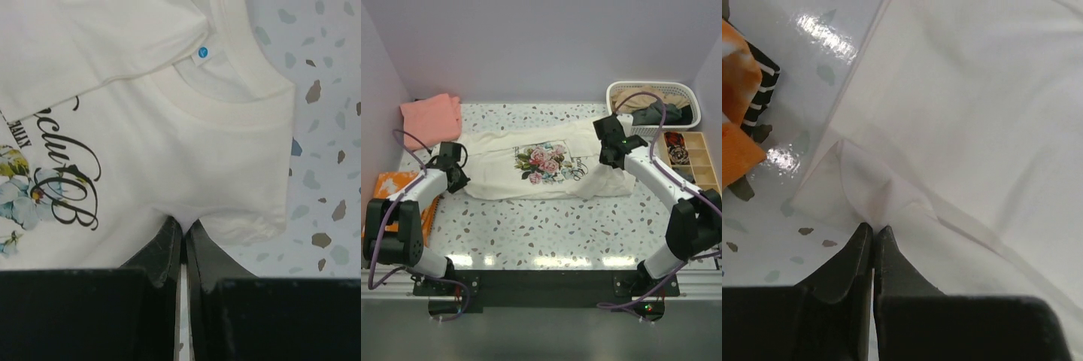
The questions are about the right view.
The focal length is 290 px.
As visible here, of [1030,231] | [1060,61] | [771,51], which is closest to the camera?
[771,51]

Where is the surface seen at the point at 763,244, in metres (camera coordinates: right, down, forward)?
(-0.084, 0.039, 0.174)

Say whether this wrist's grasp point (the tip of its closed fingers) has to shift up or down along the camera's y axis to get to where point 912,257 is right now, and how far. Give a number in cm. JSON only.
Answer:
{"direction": "down", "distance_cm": 2.4}

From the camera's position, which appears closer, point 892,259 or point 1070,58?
point 892,259

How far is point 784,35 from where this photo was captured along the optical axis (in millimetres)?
146

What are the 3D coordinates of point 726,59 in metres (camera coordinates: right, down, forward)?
(-0.071, -0.049, 0.115)

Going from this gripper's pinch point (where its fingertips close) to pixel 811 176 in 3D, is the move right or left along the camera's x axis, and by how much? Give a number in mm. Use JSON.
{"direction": "left", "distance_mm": 39}

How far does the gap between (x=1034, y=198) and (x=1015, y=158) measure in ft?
0.10

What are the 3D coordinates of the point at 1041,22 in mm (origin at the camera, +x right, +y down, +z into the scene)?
(76, -86, 162)

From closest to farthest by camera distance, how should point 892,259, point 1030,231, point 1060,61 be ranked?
point 892,259 → point 1060,61 → point 1030,231

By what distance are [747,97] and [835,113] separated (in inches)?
1.73

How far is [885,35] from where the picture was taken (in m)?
0.15

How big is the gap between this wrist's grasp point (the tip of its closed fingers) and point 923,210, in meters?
0.04

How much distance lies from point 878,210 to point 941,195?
0.130ft

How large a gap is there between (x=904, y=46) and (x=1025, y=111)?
0.08 m

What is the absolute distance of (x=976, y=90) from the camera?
0.549ft

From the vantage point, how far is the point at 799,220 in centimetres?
17.3

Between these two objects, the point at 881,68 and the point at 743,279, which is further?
the point at 743,279

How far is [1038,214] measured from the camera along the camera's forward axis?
19.5 cm

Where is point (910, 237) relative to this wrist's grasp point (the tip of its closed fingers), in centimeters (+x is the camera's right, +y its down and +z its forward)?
(1.8, 1.1, 3.7)

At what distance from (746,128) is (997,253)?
0.557ft

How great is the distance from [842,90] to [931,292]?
143mm

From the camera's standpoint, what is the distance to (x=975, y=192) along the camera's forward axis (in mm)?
184

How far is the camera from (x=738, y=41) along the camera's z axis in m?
0.10

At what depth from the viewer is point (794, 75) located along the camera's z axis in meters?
0.15

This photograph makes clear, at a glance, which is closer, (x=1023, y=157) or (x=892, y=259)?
(x=892, y=259)

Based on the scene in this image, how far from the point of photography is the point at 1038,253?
0.20m
